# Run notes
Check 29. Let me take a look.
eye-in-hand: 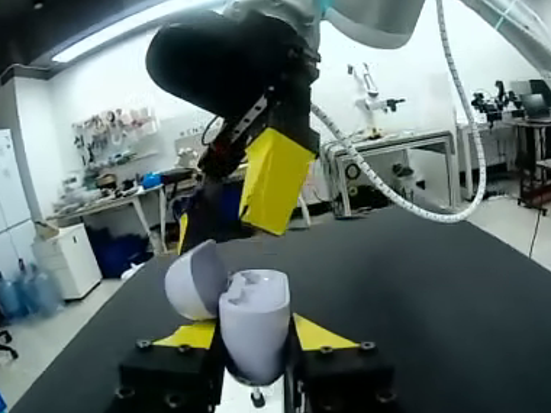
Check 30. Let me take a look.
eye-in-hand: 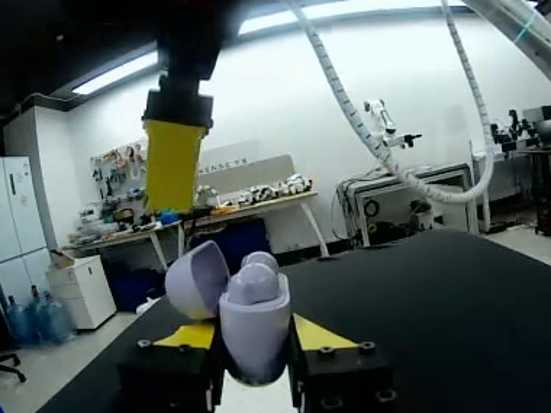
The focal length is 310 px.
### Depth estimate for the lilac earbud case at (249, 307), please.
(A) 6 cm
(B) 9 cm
B

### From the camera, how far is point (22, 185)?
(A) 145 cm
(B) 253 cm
B

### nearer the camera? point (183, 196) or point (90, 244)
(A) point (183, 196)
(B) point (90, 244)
A

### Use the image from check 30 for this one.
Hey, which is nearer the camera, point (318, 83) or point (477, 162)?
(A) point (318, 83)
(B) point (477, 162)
B

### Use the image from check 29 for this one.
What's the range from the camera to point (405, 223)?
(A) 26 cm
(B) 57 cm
B

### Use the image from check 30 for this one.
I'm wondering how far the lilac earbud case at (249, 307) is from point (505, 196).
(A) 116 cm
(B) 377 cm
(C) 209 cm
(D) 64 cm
B

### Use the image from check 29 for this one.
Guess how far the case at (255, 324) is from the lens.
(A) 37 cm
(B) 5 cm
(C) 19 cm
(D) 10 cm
D

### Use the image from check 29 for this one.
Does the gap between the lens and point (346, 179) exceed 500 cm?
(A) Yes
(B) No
B

